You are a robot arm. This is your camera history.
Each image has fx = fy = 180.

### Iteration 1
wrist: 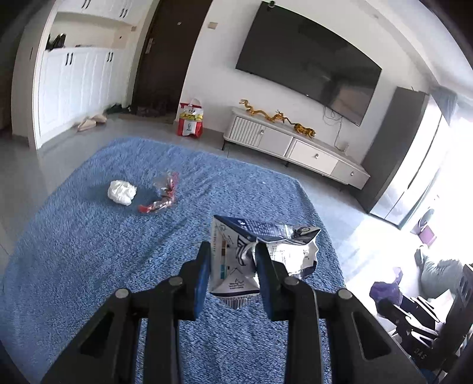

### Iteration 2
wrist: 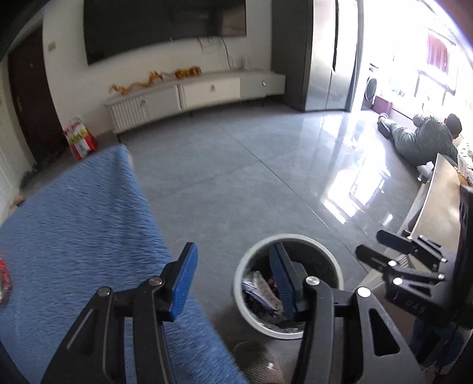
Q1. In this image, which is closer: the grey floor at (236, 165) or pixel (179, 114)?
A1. the grey floor at (236, 165)

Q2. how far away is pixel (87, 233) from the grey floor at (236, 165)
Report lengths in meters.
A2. 0.918m

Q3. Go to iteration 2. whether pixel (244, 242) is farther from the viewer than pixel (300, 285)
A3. yes

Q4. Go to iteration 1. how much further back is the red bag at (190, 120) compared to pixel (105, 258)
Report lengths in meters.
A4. 1.443m

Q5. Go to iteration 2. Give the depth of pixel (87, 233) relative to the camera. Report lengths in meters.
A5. 0.187m

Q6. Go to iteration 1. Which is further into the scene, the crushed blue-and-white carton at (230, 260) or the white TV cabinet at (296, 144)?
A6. the white TV cabinet

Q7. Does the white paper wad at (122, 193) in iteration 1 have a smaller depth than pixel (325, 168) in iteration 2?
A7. yes

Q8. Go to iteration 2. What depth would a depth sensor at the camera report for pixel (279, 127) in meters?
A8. 1.421m

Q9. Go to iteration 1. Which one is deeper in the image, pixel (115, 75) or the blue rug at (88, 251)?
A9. pixel (115, 75)

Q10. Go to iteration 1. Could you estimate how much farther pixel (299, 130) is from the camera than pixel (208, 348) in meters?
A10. 1.571m

